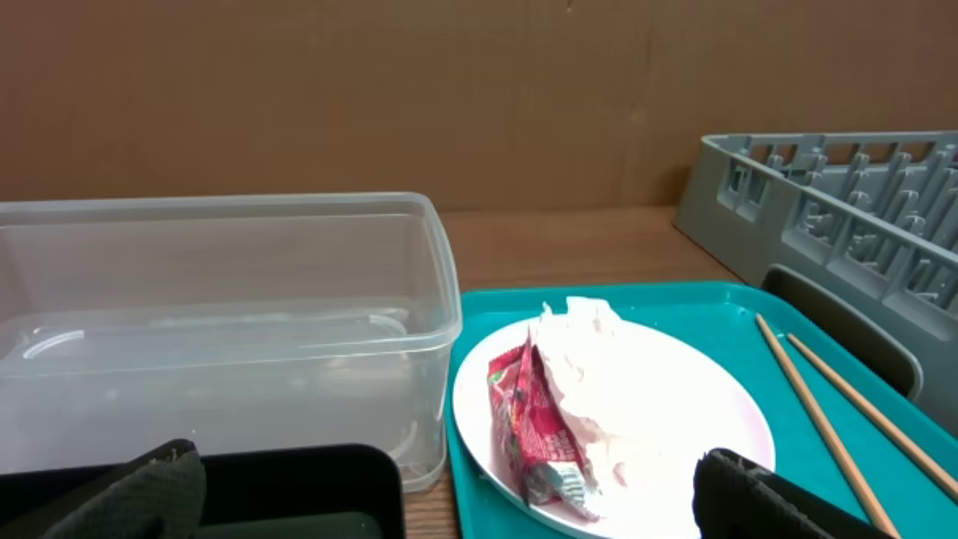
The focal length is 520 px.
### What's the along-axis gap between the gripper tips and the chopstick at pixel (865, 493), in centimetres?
13.0

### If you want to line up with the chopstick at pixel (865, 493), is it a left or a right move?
right

